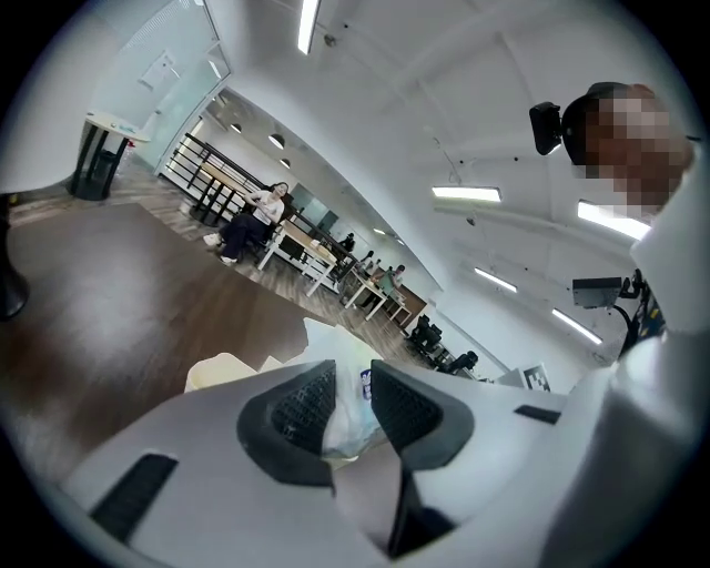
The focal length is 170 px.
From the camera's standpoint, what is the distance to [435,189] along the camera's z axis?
2394 millimetres

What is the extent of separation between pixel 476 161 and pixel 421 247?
2.619 m

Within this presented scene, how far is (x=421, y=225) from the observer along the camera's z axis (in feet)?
13.909

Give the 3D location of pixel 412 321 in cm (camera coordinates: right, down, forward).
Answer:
(198.3, 139.2, 548.1)

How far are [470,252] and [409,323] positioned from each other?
299.9 centimetres

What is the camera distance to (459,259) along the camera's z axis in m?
5.057

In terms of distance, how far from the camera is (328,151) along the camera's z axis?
2.711 m

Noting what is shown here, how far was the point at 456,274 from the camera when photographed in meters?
5.308

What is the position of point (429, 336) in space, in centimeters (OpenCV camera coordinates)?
(198.9, 147.8, 406.7)

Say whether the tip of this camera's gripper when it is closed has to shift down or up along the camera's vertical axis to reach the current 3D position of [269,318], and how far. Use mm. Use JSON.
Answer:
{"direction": "down", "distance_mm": 67}

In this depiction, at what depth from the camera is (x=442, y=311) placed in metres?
5.139

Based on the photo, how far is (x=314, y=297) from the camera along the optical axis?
2910 mm

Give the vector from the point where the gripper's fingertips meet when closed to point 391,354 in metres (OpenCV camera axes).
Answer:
(0.742, 1.452, 3.095)

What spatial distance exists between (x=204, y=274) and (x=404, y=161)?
4.183 meters

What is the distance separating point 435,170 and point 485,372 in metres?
5.091

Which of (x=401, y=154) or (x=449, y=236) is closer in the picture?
(x=401, y=154)

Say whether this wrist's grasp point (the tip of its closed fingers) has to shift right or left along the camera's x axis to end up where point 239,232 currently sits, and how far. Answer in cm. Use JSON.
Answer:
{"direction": "left", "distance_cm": 142.1}

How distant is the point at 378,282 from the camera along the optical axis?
13.630 ft

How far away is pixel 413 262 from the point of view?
18.312 feet

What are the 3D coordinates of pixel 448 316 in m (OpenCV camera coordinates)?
(3.035, 1.163, 4.907)

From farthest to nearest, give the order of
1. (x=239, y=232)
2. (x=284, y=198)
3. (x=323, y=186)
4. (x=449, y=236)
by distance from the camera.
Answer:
(x=323, y=186), (x=449, y=236), (x=284, y=198), (x=239, y=232)

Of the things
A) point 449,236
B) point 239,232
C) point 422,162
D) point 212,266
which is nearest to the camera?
point 212,266

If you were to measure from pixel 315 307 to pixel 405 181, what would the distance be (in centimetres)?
357.0

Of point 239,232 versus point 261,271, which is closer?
point 239,232

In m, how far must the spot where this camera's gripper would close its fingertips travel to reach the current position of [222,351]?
0.341

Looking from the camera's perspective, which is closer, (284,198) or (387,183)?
(284,198)

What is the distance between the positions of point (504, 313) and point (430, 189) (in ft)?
12.811
